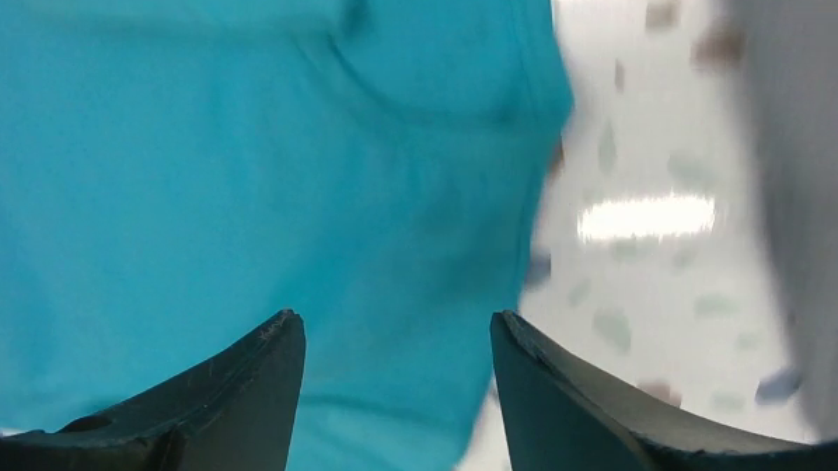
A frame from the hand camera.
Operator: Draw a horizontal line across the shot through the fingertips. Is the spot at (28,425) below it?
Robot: yes
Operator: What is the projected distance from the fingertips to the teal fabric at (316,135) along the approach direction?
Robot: 8 cm
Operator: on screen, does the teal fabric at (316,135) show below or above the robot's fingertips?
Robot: above
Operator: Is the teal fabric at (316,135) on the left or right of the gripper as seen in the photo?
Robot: left
